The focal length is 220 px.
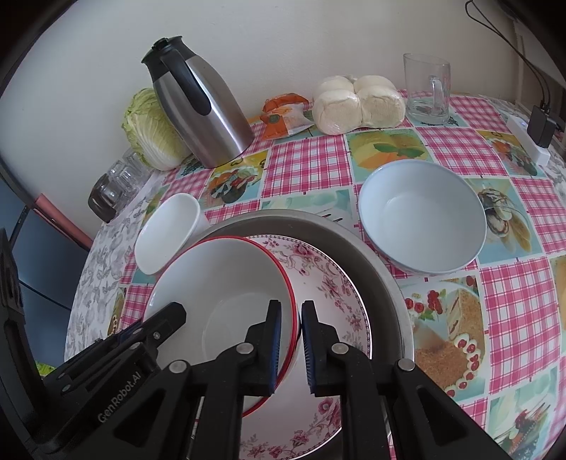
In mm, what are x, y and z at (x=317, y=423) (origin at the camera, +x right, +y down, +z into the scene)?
(20, 113, 106)

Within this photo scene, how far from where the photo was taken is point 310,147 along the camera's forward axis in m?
0.309

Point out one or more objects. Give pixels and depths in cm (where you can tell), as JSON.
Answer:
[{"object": "pale blue round bowl", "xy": [420, 216], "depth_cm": 17.4}, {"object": "plug", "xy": [540, 127]}, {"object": "floral plate", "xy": [328, 283], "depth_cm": 15.6}, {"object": "wide metal basin", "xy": [382, 268], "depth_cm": 13.1}, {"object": "square white bowl", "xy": [169, 230], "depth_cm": 28.7}]

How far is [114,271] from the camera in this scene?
13.96 inches

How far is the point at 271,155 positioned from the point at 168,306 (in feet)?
0.937

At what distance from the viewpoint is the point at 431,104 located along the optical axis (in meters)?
0.227

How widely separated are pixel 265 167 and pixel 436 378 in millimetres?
348

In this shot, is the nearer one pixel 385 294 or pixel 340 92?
pixel 385 294

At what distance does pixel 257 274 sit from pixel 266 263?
18 mm

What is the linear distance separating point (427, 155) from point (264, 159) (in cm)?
25.3

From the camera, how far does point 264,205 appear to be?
0.284 metres

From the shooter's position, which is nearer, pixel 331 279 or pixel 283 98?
pixel 331 279

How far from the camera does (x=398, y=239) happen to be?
172mm

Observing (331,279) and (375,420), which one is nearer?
(375,420)

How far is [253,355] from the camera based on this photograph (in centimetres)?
7.4

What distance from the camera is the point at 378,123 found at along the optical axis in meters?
0.276

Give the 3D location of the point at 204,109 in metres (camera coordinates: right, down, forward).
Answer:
(-0.120, -0.202, 0.251)

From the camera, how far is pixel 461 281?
154mm
